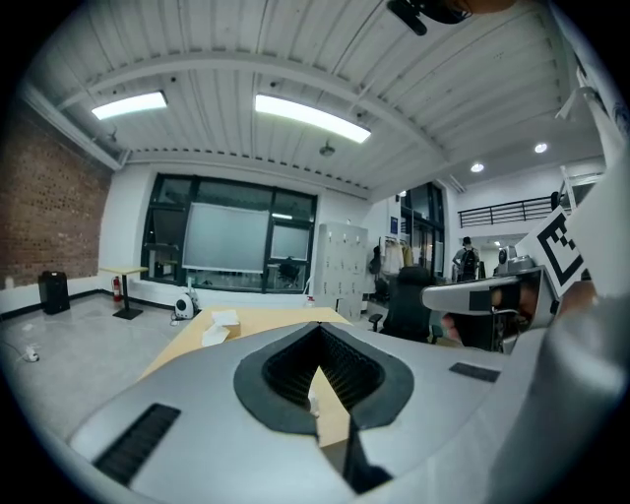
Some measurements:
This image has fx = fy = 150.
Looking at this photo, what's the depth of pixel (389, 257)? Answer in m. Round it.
approximately 3.2 metres
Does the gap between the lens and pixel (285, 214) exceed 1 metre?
yes
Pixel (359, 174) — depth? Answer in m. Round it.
approximately 2.7 metres
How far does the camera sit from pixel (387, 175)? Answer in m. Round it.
approximately 2.5 metres
